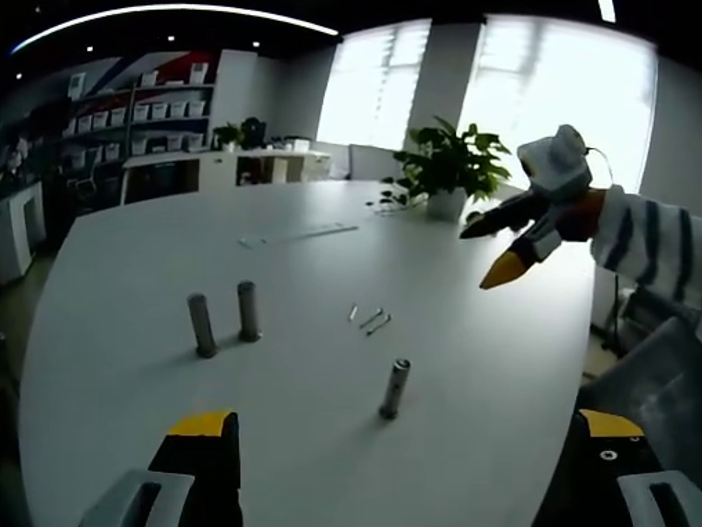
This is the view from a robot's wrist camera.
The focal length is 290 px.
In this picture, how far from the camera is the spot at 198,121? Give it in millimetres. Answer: 4064 millimetres.
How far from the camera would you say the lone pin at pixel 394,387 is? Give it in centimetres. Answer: 21.6 centimetres.
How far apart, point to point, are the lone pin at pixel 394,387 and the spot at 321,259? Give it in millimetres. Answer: 339 millimetres.
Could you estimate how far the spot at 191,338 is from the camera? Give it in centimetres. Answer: 29.3 centimetres.
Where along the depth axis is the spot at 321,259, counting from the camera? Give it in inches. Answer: 20.7 inches.
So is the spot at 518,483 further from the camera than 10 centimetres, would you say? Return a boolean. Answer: True
